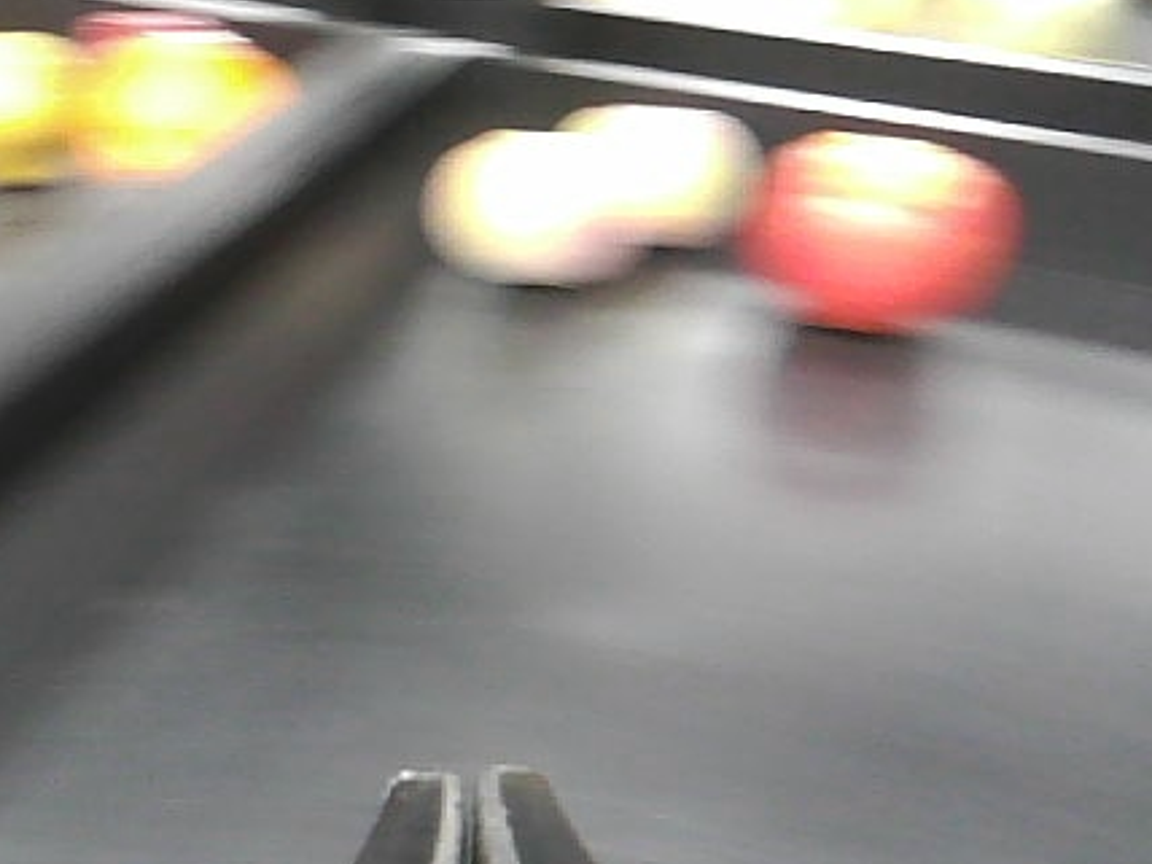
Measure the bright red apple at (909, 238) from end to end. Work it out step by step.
Actual size ≈ 14.8 cm
Endpoints: (750, 214), (1016, 255)
Size in the image = √((1016 − 750)² + (255 − 214)²) = 269 px
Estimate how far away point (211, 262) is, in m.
0.575
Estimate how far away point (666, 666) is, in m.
0.470
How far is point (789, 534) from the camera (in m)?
0.537
